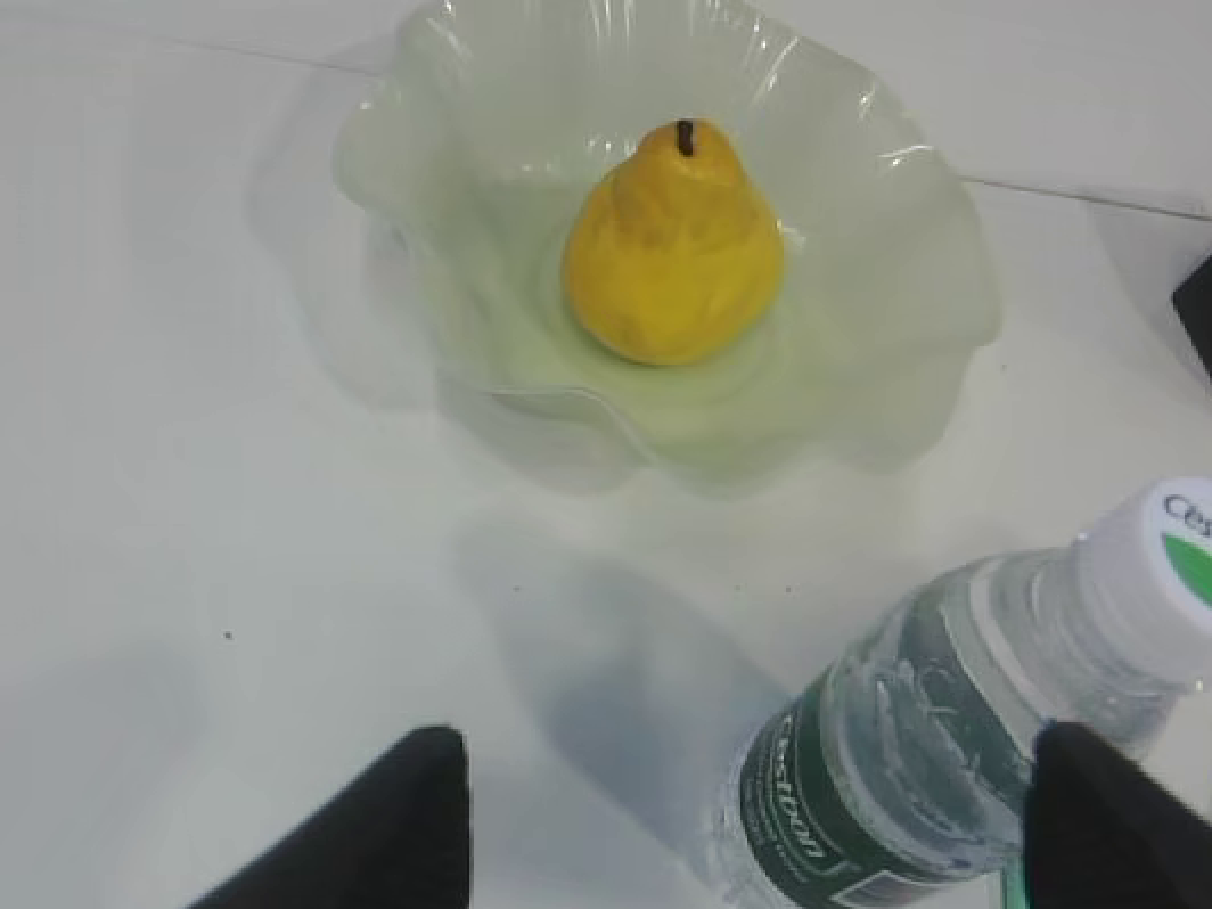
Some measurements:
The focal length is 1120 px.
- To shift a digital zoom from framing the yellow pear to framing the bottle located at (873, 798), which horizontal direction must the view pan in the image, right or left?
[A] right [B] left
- [A]
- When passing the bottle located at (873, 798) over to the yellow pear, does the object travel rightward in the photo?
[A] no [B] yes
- [A]
